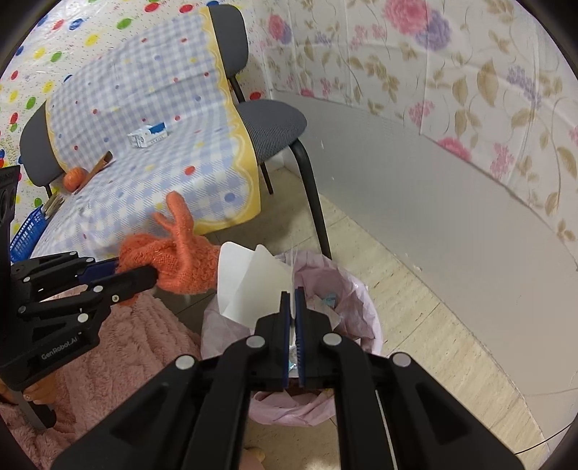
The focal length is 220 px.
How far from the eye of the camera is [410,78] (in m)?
0.299

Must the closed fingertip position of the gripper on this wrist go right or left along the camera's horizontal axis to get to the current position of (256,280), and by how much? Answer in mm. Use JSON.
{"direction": "left", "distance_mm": 20}

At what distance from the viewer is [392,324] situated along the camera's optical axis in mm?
535

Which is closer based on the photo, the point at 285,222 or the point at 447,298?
the point at 447,298

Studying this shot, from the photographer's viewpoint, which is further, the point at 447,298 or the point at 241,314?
the point at 447,298

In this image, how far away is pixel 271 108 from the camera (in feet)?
1.175

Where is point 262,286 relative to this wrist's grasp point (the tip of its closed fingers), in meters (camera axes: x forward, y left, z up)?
(0.000, 0.016, 0.011)

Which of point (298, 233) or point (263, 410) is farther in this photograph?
point (298, 233)

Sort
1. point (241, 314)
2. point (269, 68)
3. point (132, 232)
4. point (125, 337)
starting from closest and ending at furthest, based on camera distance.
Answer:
point (241, 314)
point (125, 337)
point (132, 232)
point (269, 68)

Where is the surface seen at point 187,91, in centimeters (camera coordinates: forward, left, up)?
(44.4, 26.8, 40.5)

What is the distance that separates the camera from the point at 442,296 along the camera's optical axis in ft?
1.736

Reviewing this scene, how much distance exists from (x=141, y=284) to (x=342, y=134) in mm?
639

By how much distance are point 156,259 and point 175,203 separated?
48 mm

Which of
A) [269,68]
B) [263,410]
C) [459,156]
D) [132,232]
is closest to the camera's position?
[263,410]

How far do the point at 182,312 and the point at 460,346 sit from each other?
0.864 metres

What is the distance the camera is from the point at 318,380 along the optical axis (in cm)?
6.6

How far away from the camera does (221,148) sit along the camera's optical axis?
0.274 m

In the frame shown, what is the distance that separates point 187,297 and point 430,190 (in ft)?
2.519

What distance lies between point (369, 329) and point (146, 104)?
711 mm

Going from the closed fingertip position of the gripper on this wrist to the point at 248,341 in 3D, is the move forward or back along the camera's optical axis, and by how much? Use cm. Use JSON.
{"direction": "back", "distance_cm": 5.2}

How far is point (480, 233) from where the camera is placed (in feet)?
1.107

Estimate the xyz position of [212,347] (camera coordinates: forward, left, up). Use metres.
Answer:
(0.294, 0.113, -0.155)

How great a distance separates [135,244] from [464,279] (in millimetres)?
631

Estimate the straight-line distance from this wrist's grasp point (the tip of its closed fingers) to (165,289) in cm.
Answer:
8.8

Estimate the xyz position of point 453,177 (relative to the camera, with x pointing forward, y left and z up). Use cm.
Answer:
(34.7, -33.5, 13.6)

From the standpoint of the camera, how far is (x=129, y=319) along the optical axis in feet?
0.658

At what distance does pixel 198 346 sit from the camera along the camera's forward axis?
29.7cm
